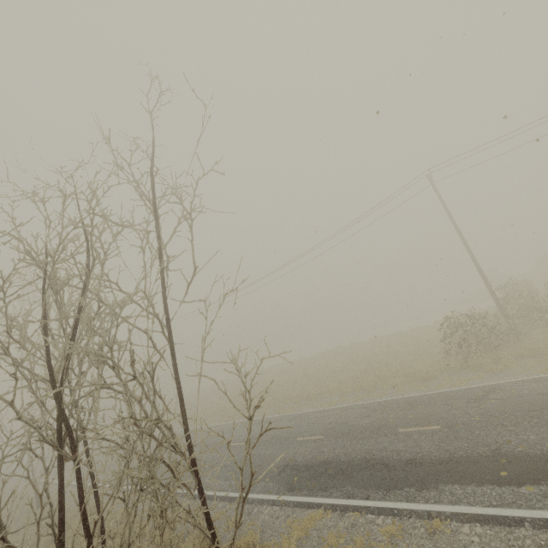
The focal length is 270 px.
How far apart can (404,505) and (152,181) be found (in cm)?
1012

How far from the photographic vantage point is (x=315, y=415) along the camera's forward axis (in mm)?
15609

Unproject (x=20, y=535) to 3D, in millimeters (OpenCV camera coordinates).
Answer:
(-13037, 13433, 14070)

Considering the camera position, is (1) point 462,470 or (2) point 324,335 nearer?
(1) point 462,470

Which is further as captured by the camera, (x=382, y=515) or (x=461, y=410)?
(x=461, y=410)

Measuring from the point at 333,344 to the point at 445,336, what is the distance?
30.7 meters

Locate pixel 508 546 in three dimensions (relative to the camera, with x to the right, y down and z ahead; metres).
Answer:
(4.64, 5.40, 5.43)

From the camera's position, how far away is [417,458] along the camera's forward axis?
863 centimetres

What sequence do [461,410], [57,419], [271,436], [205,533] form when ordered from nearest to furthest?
[57,419] < [205,533] < [461,410] < [271,436]

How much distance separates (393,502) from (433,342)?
1594 centimetres

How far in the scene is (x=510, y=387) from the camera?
1078 cm

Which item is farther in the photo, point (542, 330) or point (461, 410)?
point (542, 330)

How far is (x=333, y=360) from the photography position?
29.6 meters

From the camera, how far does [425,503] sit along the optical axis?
22.8 ft

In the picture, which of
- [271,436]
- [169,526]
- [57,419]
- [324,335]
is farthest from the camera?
[324,335]

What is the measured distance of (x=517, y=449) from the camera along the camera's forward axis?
7.43 m

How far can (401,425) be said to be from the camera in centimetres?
1087

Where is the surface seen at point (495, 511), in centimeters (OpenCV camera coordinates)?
(490, 526, 607)

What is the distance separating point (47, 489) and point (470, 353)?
19.5m
